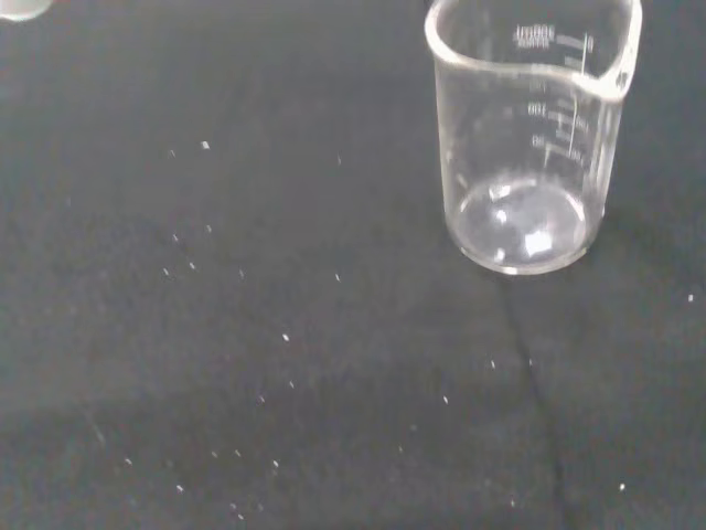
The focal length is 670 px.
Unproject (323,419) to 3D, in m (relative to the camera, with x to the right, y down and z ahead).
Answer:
(-0.012, 0.055, 0.243)

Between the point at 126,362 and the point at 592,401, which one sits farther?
the point at 126,362

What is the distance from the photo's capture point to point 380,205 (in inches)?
12.22

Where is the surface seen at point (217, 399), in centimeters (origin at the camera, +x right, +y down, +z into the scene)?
(-5.2, 5.0, 25.4)

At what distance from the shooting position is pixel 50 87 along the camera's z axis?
16.37 inches

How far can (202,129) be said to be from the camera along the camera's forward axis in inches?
14.45

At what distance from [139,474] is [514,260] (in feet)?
0.533

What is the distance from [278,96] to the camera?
1.238 ft

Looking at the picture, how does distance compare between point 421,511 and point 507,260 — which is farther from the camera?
point 507,260

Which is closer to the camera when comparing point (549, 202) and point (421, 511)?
point (421, 511)

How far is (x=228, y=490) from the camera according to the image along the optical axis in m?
0.230

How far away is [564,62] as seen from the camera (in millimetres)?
262

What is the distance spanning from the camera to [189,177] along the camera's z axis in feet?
1.122

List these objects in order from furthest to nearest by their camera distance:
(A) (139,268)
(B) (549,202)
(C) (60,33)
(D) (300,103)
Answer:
1. (C) (60,33)
2. (D) (300,103)
3. (A) (139,268)
4. (B) (549,202)

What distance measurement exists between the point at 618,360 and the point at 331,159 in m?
0.166

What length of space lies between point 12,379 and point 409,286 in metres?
0.165

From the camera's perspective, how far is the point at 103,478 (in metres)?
0.240

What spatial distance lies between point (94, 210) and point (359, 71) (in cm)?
16.2

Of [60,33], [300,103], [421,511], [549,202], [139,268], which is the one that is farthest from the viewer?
[60,33]

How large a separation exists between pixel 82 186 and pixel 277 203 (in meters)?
0.108

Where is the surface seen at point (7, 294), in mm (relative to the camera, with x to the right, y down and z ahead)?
(-157, 13, 306)

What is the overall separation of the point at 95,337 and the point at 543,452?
0.599 ft

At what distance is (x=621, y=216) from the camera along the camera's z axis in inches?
11.23
